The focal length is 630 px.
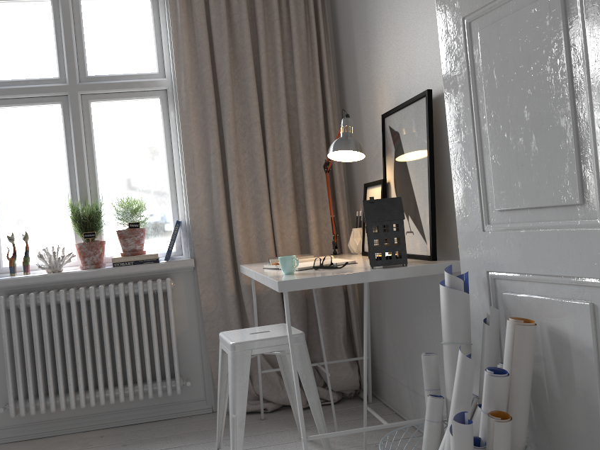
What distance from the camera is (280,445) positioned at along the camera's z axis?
8.98 ft

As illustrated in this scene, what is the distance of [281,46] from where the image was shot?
3335mm

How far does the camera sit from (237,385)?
2356mm

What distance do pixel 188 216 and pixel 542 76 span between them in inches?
85.9

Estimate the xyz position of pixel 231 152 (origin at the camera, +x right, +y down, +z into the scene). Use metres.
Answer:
(-0.35, -0.37, 3.22)

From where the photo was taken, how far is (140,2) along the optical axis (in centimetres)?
342

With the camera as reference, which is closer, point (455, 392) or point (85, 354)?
point (455, 392)

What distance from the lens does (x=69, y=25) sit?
329 cm

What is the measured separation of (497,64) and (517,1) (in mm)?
159

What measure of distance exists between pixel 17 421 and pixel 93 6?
2214mm

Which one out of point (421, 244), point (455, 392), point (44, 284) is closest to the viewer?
point (455, 392)

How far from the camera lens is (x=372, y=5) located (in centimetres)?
288

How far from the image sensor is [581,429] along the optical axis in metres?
1.52

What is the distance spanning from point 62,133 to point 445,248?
6.98ft

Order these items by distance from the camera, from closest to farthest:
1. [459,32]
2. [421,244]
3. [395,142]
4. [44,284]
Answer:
1. [459,32]
2. [421,244]
3. [395,142]
4. [44,284]

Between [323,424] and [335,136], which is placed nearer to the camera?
[323,424]

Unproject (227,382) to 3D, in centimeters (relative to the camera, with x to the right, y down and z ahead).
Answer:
(-31, 67, 268)

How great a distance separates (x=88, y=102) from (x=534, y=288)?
256 centimetres

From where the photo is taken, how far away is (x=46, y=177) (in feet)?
10.8

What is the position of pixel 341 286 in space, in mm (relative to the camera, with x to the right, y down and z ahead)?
(216, 325, 3323)

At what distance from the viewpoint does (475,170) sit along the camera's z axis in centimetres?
180

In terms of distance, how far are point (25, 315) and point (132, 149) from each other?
40.2 inches

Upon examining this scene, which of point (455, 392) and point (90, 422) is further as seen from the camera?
point (90, 422)
